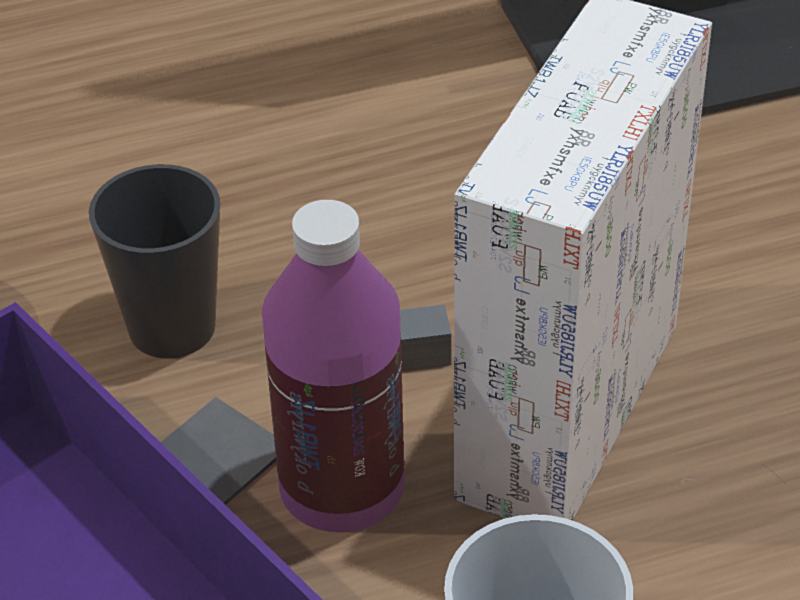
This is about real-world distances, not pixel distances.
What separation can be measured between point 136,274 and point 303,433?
145mm

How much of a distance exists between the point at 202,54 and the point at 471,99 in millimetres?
181

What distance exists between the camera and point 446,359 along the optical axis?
1.050m

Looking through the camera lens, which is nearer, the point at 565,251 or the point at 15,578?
the point at 565,251

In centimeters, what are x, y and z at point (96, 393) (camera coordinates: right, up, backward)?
(-14.9, -4.6, -94.5)

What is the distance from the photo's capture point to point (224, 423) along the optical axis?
1023 millimetres

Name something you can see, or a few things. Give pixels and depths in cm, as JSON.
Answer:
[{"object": "box", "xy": [573, 257], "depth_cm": 83.0}, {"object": "cup", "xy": [163, 278], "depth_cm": 100.7}]

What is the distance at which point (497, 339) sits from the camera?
0.889 metres

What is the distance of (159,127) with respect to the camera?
47.35 inches

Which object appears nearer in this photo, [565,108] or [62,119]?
[565,108]

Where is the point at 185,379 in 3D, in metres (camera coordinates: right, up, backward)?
(-0.117, -0.043, -1.050)

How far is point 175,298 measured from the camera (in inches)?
40.25

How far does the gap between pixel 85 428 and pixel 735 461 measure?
0.337 m

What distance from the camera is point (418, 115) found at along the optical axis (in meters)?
1.206

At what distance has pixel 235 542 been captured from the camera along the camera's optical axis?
0.892 m

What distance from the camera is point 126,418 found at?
930 millimetres

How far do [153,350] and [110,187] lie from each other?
9.4cm
